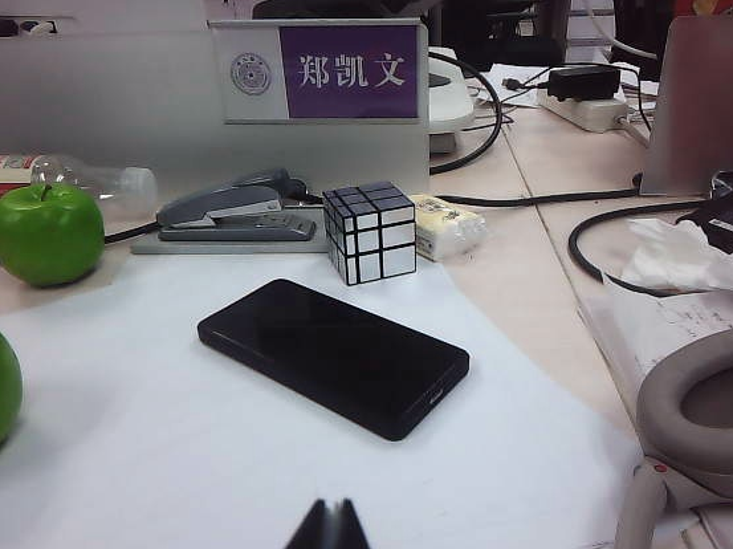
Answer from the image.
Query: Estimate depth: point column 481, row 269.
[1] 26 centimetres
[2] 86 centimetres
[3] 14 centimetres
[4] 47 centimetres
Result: [4]
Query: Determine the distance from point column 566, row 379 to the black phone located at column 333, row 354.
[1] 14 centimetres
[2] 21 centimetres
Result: [1]
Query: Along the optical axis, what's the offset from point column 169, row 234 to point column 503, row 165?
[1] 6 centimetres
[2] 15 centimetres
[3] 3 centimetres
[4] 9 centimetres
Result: [2]
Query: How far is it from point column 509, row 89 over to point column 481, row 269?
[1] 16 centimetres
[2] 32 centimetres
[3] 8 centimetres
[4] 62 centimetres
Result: [4]
